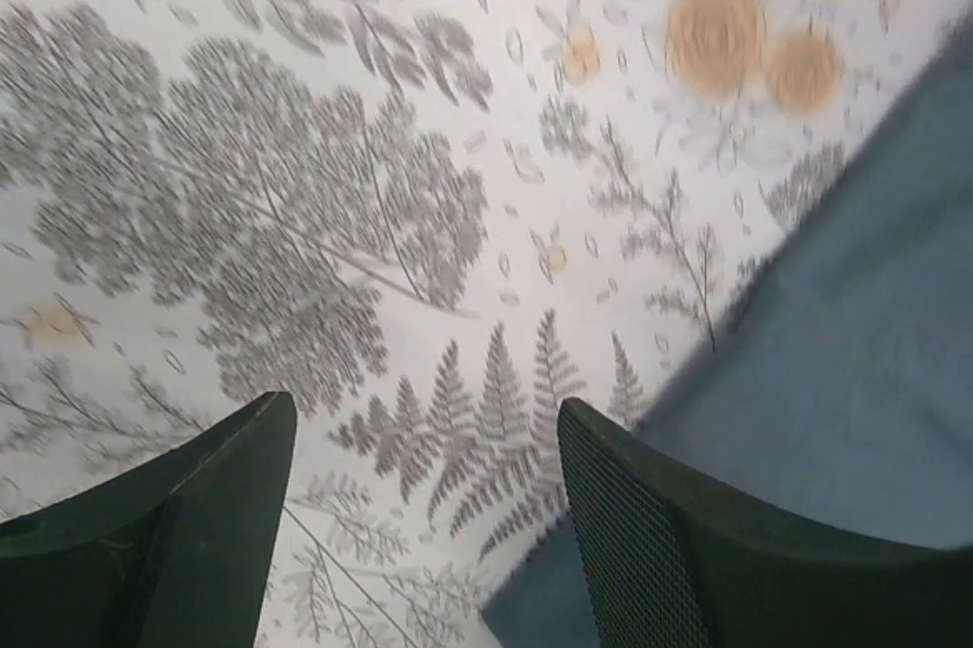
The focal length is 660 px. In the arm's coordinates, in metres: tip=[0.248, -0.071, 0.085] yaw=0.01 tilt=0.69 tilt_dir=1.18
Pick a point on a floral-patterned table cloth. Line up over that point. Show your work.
Floral-patterned table cloth: at (437, 182)
Spot straight below the gripper: (356, 333)
Offset right in the image ≈ 0.026 m
Offset up in the image ≈ 0.049 m
Image right, in the arm's axes = (cos(yaw), sin(yaw)) = (cos(0.01), sin(0.01)) = (1.000, 0.010)
Image up, in the arm's axes = (-sin(yaw), cos(yaw)) = (-0.010, 1.000)
Move = offset right × image right + offset up × image up = 0.026 × (1.000, 0.010) + 0.049 × (-0.010, 1.000) = (0.026, 0.049) m
Goal = tip + move = (0.248, -0.071) + (0.026, 0.049) = (0.274, -0.022) m
Length of the move = √(0.026² + 0.049²) = 0.055 m
Lined up already (within 0.02 m)? 0.055 ≥ 0.02, so no
